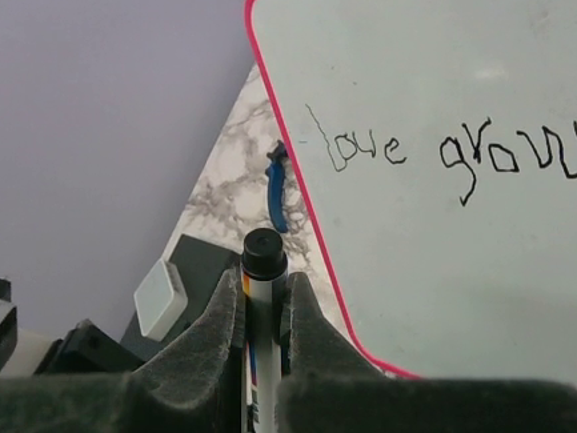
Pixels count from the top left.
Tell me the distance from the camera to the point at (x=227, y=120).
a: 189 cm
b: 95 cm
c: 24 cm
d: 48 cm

b

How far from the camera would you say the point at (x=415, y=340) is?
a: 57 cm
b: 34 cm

b

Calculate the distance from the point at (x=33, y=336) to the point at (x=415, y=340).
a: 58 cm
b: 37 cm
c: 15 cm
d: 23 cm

d

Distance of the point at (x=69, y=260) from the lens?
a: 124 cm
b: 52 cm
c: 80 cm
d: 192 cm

c

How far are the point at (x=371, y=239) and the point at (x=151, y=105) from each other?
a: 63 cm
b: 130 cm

a

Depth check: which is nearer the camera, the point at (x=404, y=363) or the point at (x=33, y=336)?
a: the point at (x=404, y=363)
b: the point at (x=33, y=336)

b

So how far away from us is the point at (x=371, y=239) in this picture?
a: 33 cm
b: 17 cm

a

